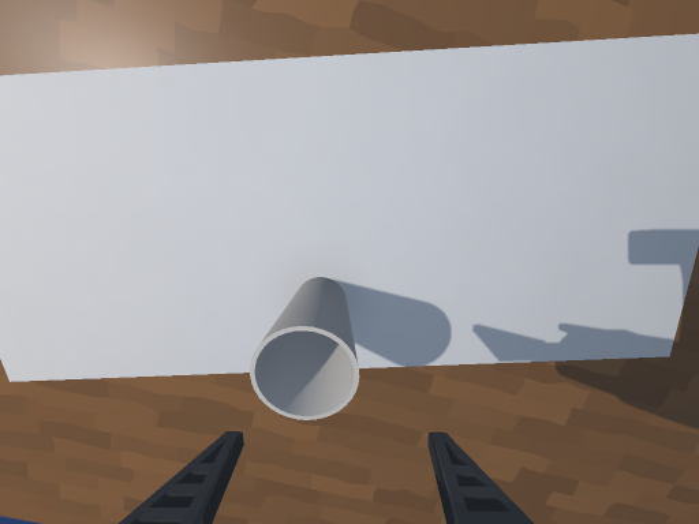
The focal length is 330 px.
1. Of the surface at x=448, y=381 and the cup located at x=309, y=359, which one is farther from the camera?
Given the cup located at x=309, y=359 and the surface at x=448, y=381, the farther one from the lens is the surface at x=448, y=381.
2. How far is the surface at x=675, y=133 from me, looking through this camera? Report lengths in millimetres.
The depth of the surface at x=675, y=133 is 266 mm.
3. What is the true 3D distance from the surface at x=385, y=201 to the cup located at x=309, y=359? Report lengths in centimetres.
The direct distance between the surface at x=385, y=201 and the cup located at x=309, y=359 works out to 14.5 cm.
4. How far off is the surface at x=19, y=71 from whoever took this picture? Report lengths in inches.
The surface at x=19, y=71 lies at roughly 10.2 in from the camera.
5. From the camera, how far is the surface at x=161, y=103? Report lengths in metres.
In this image, the depth of the surface at x=161, y=103 is roughly 0.263 m.
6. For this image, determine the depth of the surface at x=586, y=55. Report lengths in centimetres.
The camera is separated from the surface at x=586, y=55 by 25.1 cm.
